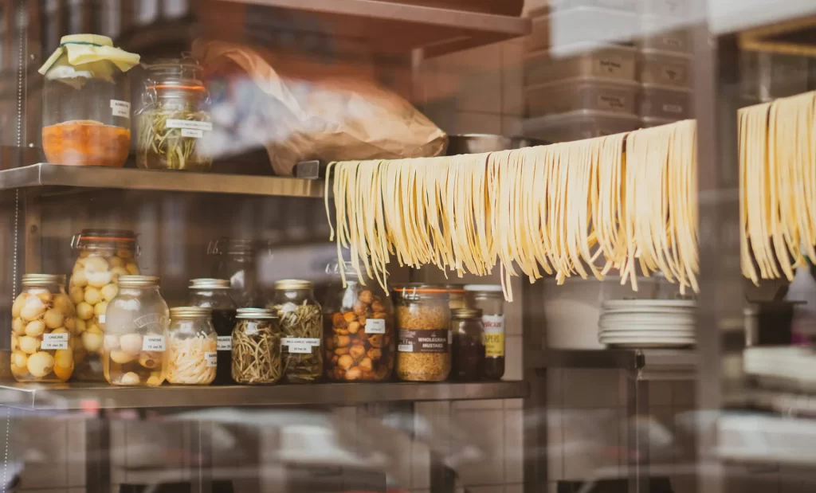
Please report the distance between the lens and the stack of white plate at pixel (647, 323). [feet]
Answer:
Approx. 10.1 feet.
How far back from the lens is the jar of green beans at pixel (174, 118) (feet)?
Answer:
Approx. 8.7 feet.
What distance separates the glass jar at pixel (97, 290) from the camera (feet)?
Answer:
Approx. 8.7 feet.
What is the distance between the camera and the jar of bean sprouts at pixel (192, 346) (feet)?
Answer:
Approx. 8.6 feet.
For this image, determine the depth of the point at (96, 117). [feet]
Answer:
Approx. 8.6 feet.
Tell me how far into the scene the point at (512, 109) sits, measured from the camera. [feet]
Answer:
Approx. 11.3 feet.
